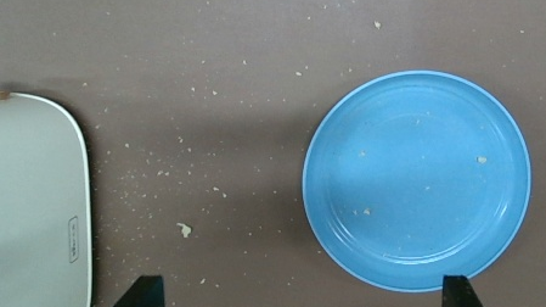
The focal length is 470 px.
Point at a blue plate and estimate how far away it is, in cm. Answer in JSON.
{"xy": [418, 165], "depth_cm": 42.5}
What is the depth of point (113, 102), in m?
0.415
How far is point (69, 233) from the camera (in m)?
0.381
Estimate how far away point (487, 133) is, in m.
0.419
